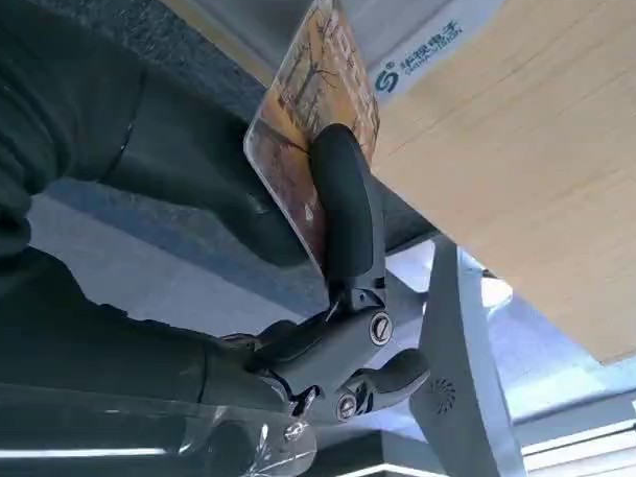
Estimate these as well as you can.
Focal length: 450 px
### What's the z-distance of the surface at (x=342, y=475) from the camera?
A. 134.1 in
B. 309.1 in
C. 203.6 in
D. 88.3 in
A

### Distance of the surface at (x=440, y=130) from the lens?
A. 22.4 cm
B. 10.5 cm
A

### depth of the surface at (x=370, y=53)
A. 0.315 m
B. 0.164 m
B

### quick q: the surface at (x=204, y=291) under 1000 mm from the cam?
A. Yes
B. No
B

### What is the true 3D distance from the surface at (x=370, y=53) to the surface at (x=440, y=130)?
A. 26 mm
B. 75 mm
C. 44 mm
B

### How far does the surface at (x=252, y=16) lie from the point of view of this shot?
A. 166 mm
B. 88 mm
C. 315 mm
A

